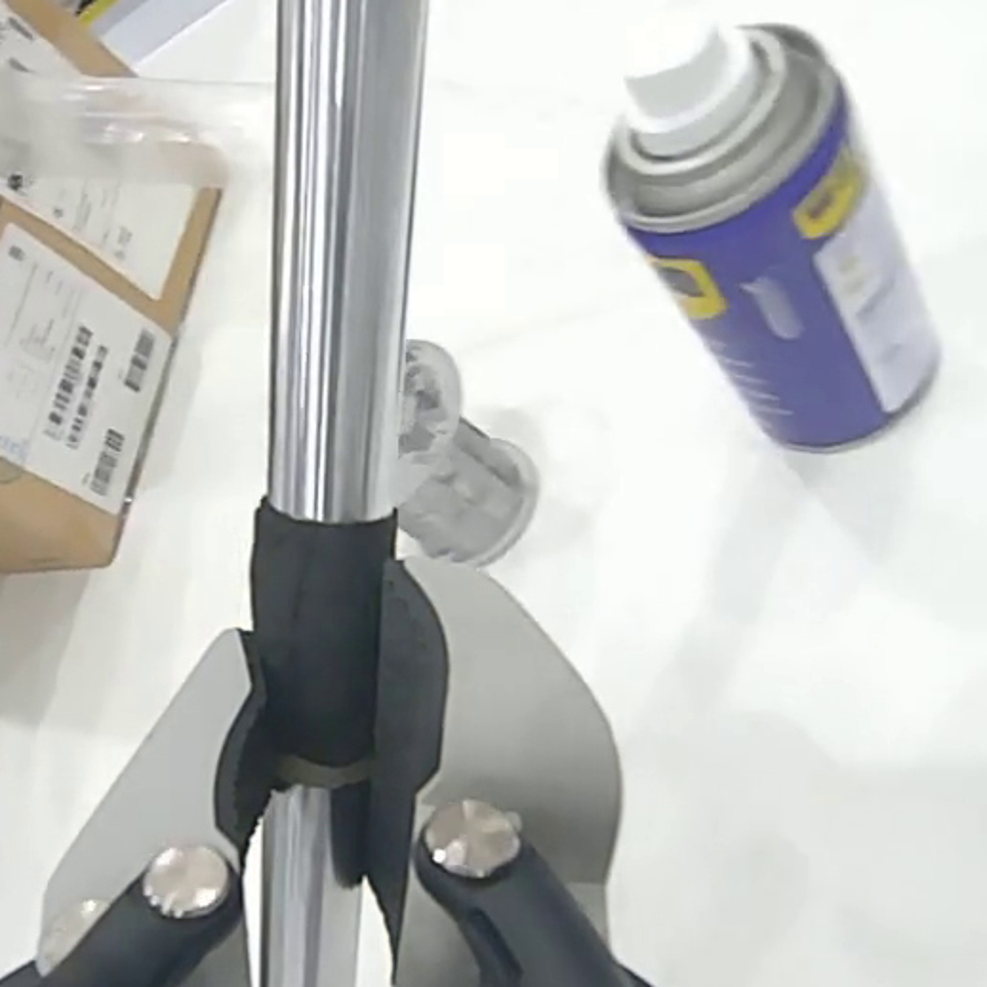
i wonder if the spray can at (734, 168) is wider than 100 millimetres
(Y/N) N
